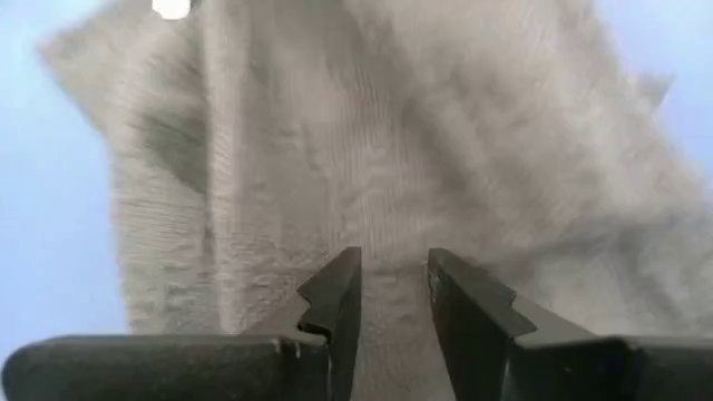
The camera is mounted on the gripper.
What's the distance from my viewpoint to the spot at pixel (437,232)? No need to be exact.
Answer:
11 cm.
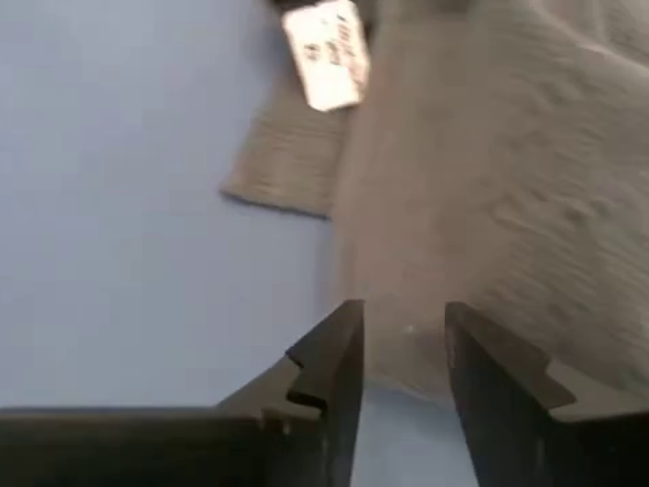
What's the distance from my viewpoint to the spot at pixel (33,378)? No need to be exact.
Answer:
19 cm.
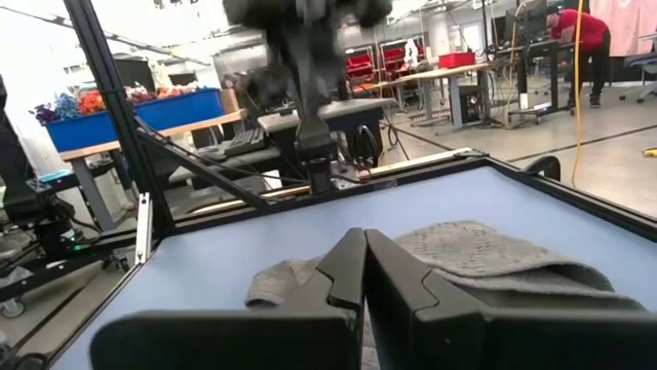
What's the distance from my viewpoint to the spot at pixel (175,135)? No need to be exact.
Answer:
240 cm.
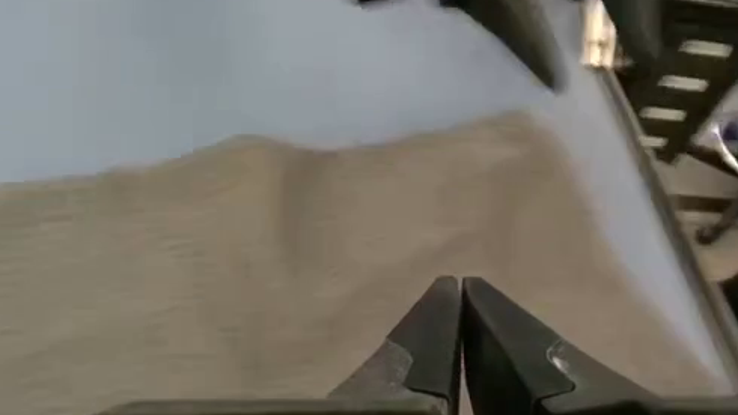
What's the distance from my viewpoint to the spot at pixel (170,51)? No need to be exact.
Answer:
35 cm.
